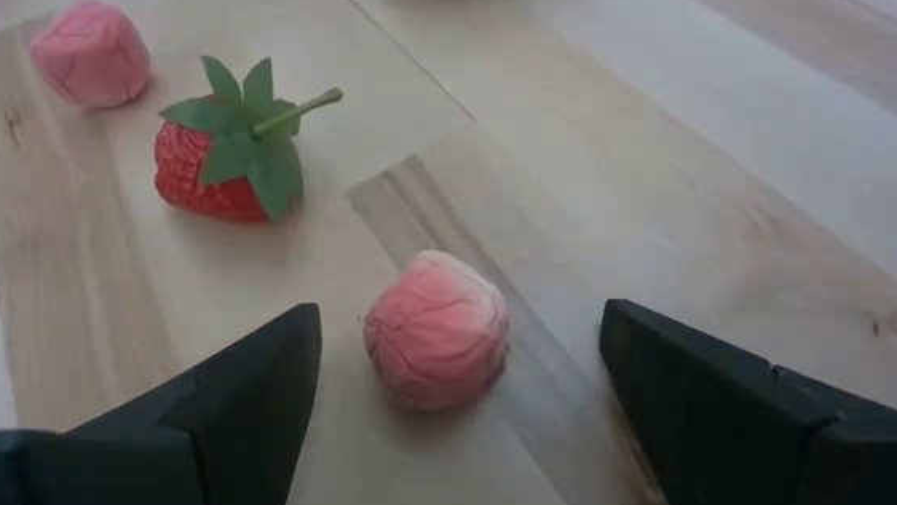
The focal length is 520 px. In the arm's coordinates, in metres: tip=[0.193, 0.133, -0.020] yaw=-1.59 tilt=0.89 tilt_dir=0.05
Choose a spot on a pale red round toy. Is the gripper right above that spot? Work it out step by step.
Pale red round toy: pixel (438, 330)
Going straight down, the gripper lands at: (465, 321)
Gap right in the image ≈ -0.006 m
Gap up in the image ≈ -0.006 m
Image right, in the arm's axes = (cos(yaw), sin(yaw)) = (cos(-1.59), sin(-1.59)) = (-0.019, -1.000)
Image up, in the arm's axes = (-sin(yaw), cos(yaw)) = (1.000, -0.019)
Move = gap right * image right + gap up * image up = -0.006 * (-0.019, -1.000) + (-0.006) * (1.000, -0.019) = (-0.006, 0.006) m
New position = tip + move = (0.193, 0.133) + (-0.006, 0.006) = (0.187, 0.139) m
Length of the move = sqrt((-0.006)^2 + 0.006^2) = 0.008 m
Lined up (within 0.02 m)? 0.008 < 0.02, so yes
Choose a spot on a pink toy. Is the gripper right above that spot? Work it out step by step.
Pink toy: pixel (91, 53)
Going straight down, the gripper lands at: (465, 321)
Gap right in the image ≈ -0.106 m
Gap up in the image ≈ 0.080 m
Image right, in the arm's axes = (cos(yaw), sin(yaw)) = (cos(-1.59), sin(-1.59)) = (-0.019, -1.000)
Image up, in the arm's axes = (-sin(yaw), cos(yaw)) = (1.000, -0.019)
Move = gap right * image right + gap up * image up = -0.106 * (-0.019, -1.000) + 0.080 * (1.000, -0.019) = (0.082, 0.104) m
New position = tip + move = (0.193, 0.133) + (0.082, 0.104) = (0.275, 0.237) m
Length of the move = sqrt(0.082^2 + 0.104^2) = 0.132 m
Lined up (within 0.02 m)? 0.132 >= 0.02, so no
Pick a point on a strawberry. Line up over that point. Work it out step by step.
Strawberry: pixel (230, 167)
Going straight down, the gripper lands at: (465, 321)
Gap right in the image ≈ -0.053 m
Gap up in the image ≈ 0.033 m
Image right, in the arm's axes = (cos(yaw), sin(yaw)) = (cos(-1.59), sin(-1.59)) = (-0.019, -1.000)
Image up, in the arm's axes = (-sin(yaw), cos(yaw)) = (1.000, -0.019)
Move = gap right * image right + gap up * image up = -0.053 * (-0.019, -1.000) + 0.033 * (1.000, -0.019) = (0.034, 0.052) m
New position = tip + move = (0.193, 0.133) + (0.034, 0.052) = (0.227, 0.185) m
Length of the move = sqrt(0.034^2 + 0.052^2) = 0.062 m
Already lined up (within 0.02 m)? 0.062 >= 0.02, so no
